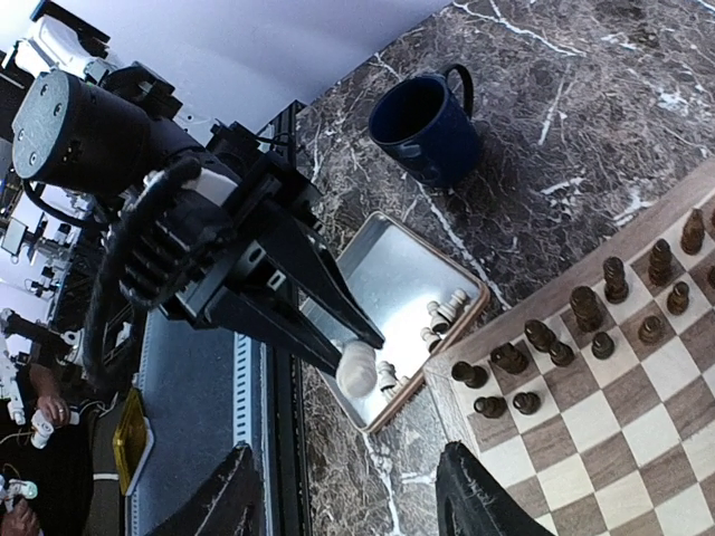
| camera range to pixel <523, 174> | 32.1 cm |
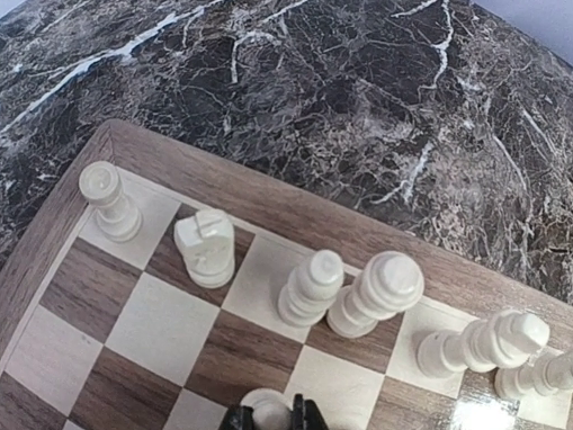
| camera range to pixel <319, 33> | 25.1 cm |
